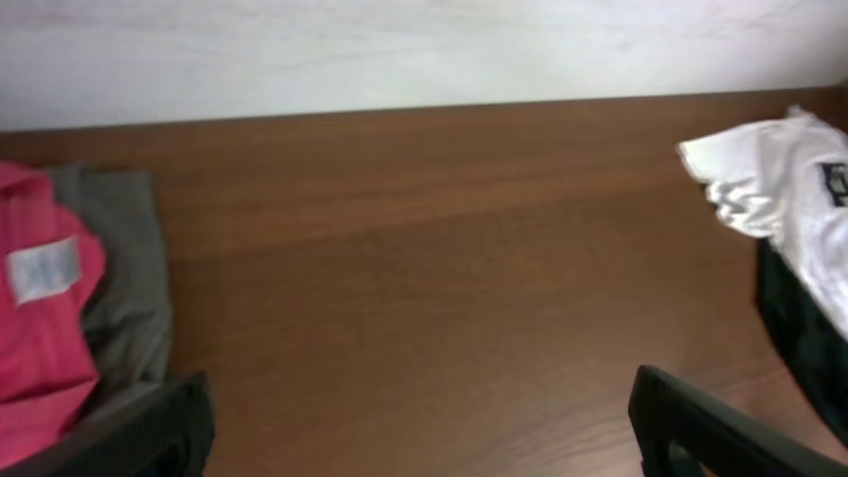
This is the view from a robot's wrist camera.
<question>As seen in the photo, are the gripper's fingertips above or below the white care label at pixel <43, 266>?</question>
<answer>In the photo, the gripper's fingertips are below the white care label at pixel <43, 266>.</answer>
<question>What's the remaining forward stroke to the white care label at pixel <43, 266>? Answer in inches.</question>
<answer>6.3 in from the fingertips.</answer>
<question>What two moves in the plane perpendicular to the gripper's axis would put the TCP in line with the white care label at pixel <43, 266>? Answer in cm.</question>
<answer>Move 23.8 cm to the left and 6.0 cm down.</answer>
